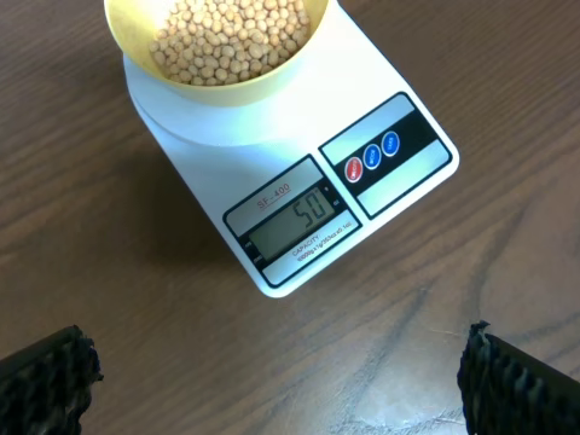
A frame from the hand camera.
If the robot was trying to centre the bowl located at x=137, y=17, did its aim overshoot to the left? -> no
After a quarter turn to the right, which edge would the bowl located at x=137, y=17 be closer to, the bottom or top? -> top
